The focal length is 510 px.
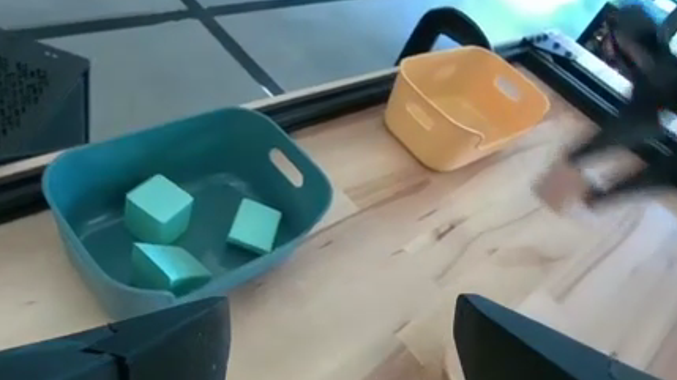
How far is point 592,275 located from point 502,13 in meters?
3.050

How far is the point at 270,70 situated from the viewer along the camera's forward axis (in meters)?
2.028

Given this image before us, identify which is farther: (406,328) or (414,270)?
(414,270)

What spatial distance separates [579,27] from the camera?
343.0 centimetres

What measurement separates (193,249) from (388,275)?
143 millimetres

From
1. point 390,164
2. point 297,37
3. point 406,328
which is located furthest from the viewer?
point 297,37

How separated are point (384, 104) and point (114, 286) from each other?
1.170 ft

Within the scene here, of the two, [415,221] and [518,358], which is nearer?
[518,358]

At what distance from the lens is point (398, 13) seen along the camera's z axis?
278.6cm

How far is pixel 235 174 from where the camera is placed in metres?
0.370

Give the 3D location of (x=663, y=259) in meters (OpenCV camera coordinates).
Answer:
(0.318, 0.069, 0.522)

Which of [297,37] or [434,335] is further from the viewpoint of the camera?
[297,37]

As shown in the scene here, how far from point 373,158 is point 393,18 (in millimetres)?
2436

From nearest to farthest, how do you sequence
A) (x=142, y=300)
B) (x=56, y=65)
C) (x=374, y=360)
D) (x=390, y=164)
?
(x=142, y=300) → (x=374, y=360) → (x=390, y=164) → (x=56, y=65)

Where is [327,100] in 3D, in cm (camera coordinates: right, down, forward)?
(-1.1, -8.2, 47.9)

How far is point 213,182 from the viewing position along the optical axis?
36.5 cm

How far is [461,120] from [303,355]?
1.117 ft

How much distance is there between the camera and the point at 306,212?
33.8 cm

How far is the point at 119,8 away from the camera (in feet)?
6.413

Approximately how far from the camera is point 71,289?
0.916 ft

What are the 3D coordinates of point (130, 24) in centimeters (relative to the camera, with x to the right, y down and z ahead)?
(-78.5, -62.1, 190.9)

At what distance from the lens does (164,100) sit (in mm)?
1693

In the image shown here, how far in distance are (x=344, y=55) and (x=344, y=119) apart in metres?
1.887
